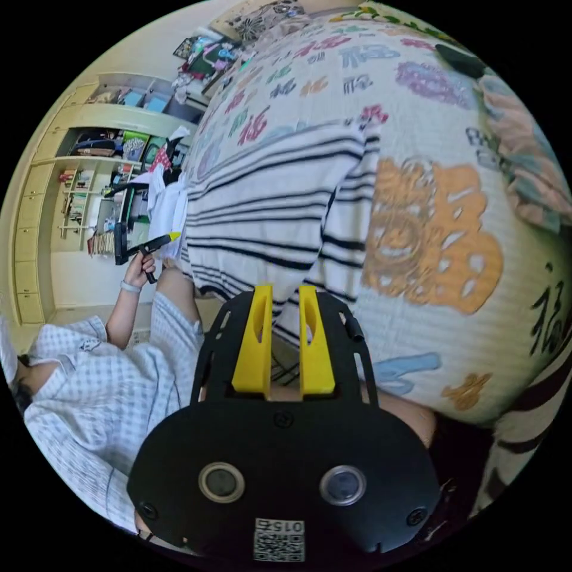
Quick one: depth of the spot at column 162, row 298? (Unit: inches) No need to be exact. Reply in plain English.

From the lens, the spot at column 162, row 298 is about 19 inches away.

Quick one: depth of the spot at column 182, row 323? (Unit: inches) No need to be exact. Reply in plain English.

From the lens, the spot at column 182, row 323 is about 17 inches away.

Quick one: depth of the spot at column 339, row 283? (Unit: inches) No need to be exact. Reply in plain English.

From the lens, the spot at column 339, row 283 is about 7 inches away.

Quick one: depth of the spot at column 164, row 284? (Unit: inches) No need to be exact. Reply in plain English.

From the lens, the spot at column 164, row 284 is about 20 inches away.

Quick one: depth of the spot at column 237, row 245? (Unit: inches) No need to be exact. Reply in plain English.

From the lens, the spot at column 237, row 245 is about 12 inches away.

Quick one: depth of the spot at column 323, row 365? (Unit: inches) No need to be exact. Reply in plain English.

From the lens, the spot at column 323, row 365 is about 3 inches away.

